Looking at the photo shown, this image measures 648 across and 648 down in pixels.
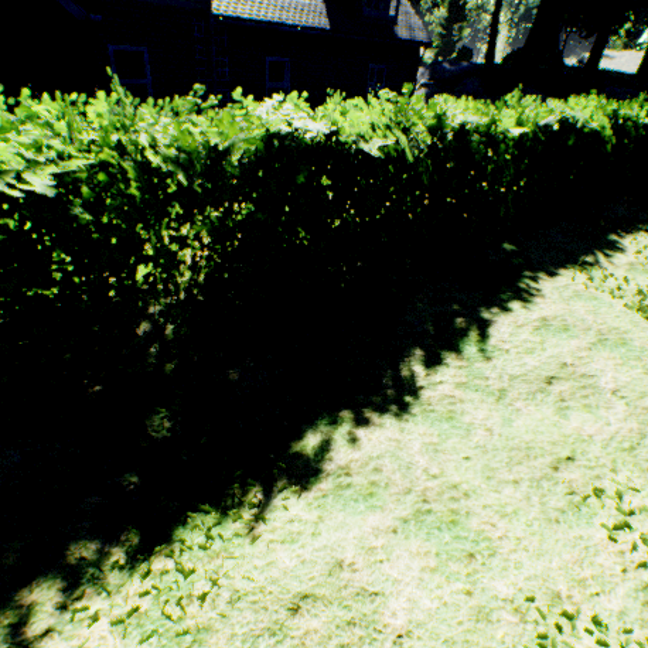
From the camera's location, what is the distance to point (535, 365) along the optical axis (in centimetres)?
562

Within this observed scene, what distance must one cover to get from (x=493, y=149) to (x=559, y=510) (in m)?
5.88

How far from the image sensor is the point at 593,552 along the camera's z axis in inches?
136

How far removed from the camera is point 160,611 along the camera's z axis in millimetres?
2898

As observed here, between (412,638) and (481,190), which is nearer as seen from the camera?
(412,638)

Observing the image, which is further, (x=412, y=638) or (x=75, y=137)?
(x=75, y=137)

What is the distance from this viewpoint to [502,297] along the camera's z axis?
6.95 metres

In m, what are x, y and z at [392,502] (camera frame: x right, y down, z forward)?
(0.59, 1.54, 3.74)

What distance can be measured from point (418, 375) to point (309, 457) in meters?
1.87

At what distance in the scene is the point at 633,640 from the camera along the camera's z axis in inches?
113

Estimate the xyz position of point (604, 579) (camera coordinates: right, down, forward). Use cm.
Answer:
(209, 191, 321)

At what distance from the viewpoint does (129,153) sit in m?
4.04

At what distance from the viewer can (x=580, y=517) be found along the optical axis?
12.4ft

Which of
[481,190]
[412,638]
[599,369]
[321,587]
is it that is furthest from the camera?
[481,190]

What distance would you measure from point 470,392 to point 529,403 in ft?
2.22

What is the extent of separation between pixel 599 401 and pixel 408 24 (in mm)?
19398

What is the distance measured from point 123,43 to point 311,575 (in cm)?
1389

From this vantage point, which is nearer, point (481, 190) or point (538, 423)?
point (538, 423)

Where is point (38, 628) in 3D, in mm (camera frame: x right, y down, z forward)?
(-1825, 1961, 2748)

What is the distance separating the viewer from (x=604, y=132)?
11567mm

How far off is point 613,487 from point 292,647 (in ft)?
10.7

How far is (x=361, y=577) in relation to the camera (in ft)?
10.1

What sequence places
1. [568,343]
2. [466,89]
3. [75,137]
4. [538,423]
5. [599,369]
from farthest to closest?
[466,89], [568,343], [599,369], [538,423], [75,137]
